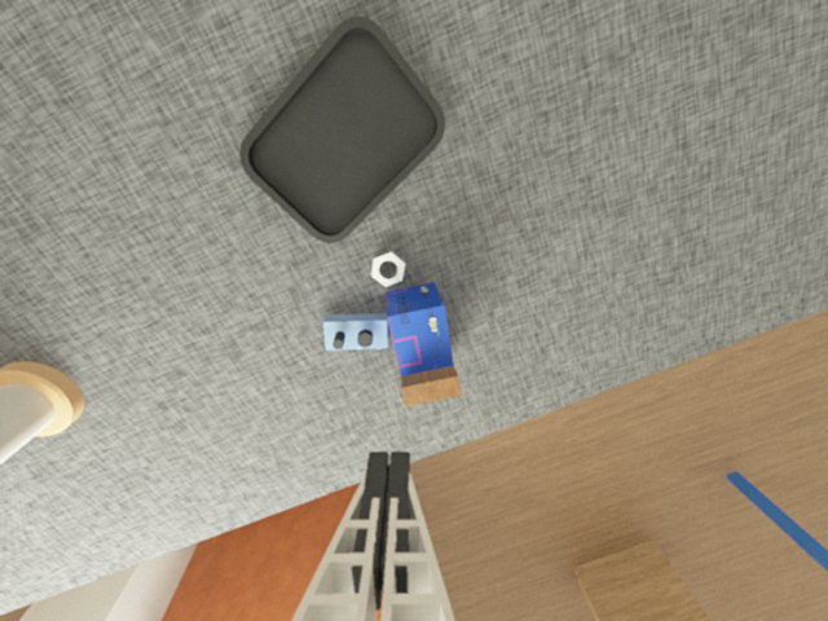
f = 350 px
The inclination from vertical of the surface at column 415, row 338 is 90 deg.
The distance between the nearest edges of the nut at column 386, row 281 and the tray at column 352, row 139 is 34 millimetres.
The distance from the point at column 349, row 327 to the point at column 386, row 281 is 66 millimetres.
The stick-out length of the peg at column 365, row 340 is 9 millimetres.
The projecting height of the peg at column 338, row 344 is 20 millimetres.
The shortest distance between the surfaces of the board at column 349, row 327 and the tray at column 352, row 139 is 85 millimetres.
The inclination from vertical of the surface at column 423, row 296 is 0 deg.
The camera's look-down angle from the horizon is 66 deg.
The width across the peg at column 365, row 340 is 18 millimetres.
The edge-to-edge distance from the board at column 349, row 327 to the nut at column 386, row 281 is 39 millimetres.
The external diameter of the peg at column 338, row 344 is 12 millimetres.
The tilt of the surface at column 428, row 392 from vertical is 77 deg.
